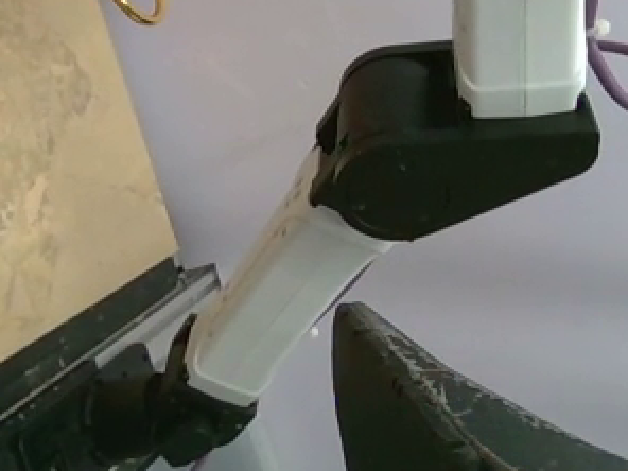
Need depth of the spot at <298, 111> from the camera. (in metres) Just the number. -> 0.854
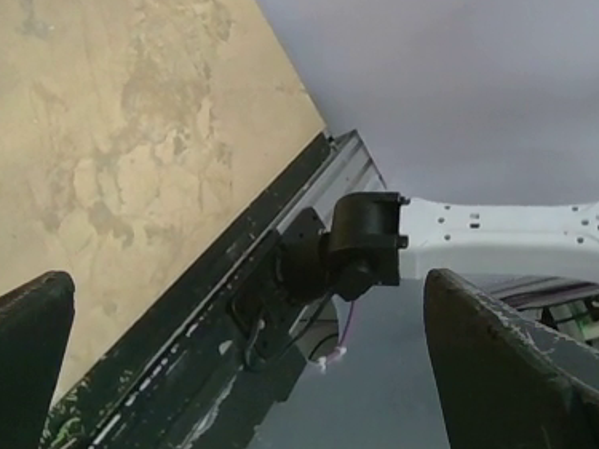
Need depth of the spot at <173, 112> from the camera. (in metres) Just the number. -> 0.611
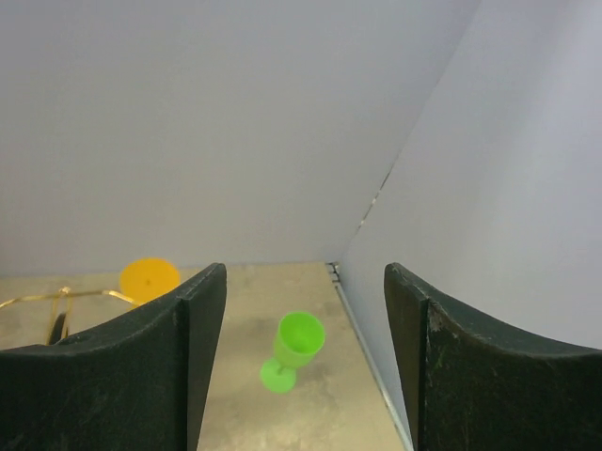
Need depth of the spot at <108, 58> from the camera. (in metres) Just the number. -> 0.501
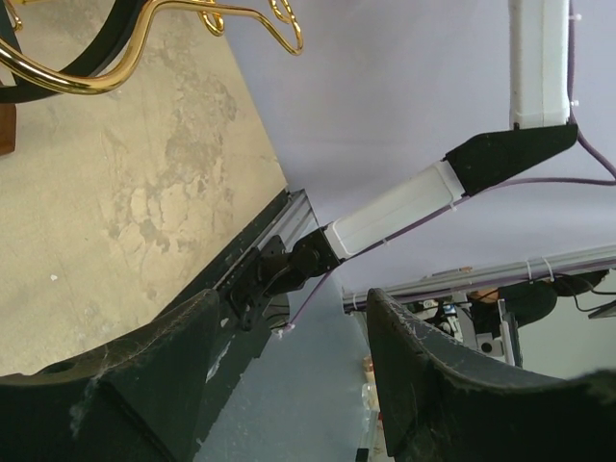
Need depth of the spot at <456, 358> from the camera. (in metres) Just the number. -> 0.079
